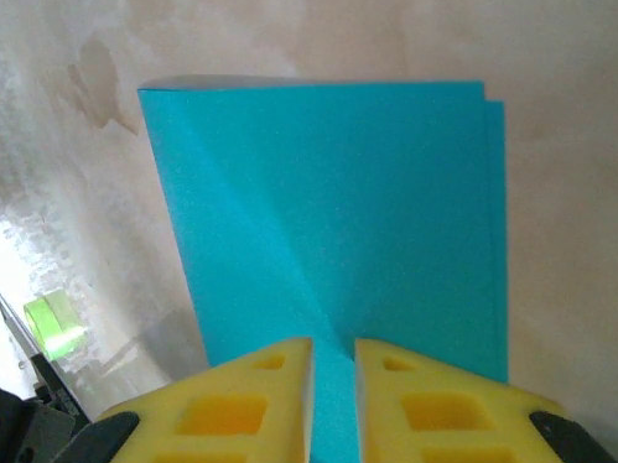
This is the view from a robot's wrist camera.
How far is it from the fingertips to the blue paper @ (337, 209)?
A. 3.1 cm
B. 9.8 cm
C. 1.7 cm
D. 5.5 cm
A

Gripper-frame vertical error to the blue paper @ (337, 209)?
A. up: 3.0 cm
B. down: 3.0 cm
A

